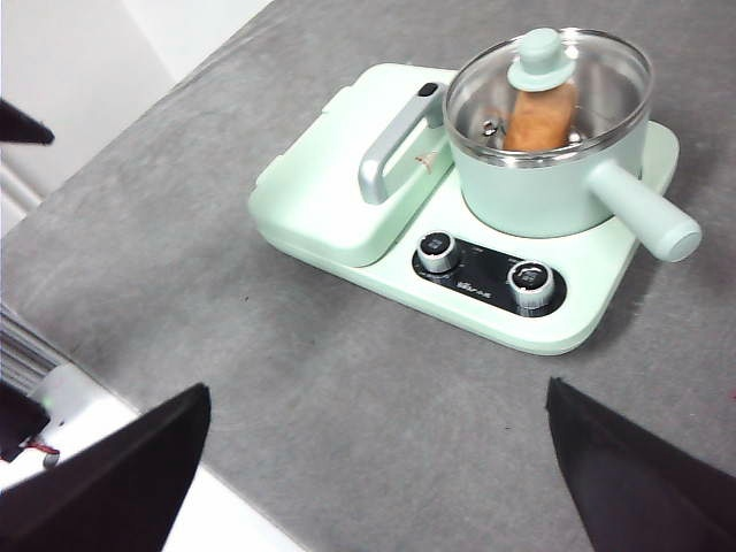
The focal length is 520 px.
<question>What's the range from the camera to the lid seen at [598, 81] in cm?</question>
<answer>Somewhere near 42.0 cm.</answer>
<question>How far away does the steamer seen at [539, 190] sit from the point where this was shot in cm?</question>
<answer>The depth is 38.8 cm.</answer>
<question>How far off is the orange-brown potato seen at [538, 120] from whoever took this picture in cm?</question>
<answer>40.0 cm, roughly.</answer>
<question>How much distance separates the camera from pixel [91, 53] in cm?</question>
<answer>I'd say 130.0 cm.</answer>
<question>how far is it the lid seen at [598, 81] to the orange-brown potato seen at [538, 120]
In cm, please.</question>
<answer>About 6.9 cm.</answer>
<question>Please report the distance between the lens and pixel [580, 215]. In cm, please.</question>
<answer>Somewhere near 40.8 cm.</answer>
